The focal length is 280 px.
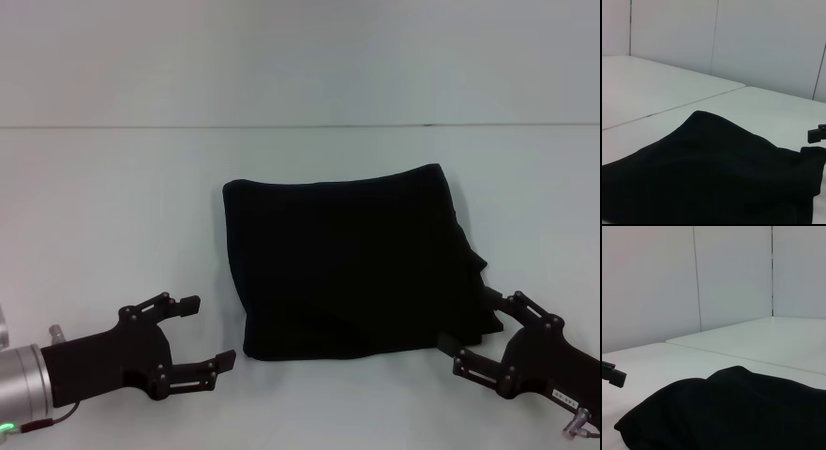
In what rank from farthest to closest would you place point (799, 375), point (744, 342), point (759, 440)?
point (744, 342), point (799, 375), point (759, 440)

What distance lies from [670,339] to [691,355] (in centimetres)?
29.3

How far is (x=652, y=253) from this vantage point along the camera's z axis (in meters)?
0.893

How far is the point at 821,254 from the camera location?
41.07 inches

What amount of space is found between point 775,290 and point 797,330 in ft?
1.133

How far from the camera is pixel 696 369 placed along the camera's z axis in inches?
22.94

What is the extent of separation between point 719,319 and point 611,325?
40.0 cm

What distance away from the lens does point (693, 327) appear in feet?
3.346

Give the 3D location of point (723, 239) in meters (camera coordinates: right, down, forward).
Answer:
(0.037, -0.365, 1.052)

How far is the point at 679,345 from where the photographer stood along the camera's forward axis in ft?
2.705

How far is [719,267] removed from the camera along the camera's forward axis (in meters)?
1.057

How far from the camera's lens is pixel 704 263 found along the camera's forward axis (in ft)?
3.327

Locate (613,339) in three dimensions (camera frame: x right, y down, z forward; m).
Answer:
(-0.294, 0.003, 0.853)

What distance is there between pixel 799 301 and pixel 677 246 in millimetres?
535

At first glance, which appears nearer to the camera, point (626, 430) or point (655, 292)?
point (626, 430)

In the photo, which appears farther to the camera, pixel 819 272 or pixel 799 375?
pixel 819 272

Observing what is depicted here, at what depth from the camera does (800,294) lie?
1.138 m

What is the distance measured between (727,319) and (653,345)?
1.208ft

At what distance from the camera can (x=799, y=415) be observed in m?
0.336

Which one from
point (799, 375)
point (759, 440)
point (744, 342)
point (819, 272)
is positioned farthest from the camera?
point (819, 272)

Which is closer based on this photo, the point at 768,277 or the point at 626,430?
the point at 626,430

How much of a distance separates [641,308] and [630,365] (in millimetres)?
296

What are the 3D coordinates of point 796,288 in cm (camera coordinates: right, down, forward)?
(33.6, -20.2, 115.1)
